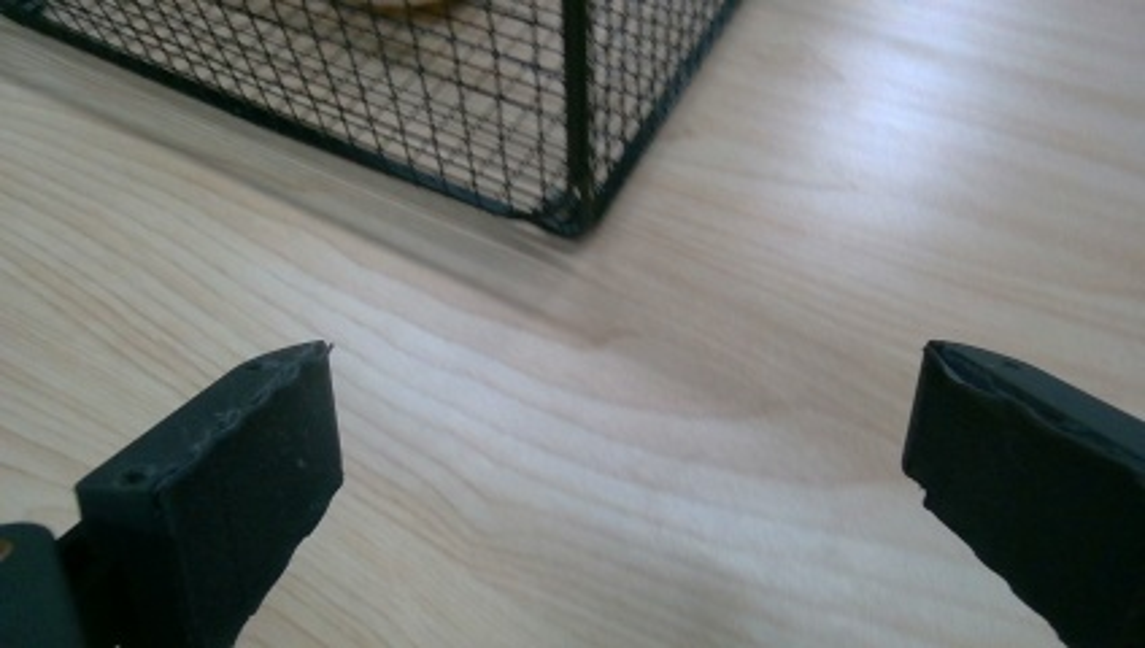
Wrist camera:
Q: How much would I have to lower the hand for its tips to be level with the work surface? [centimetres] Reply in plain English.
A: The tool tip's height over the work surface is 6.4 cm.
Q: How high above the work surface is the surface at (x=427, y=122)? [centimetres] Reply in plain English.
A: Relative to the work surface, the height of the surface at (x=427, y=122) is 0.0 cm.
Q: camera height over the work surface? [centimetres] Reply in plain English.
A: The camera is 16.4 cm above the work surface.
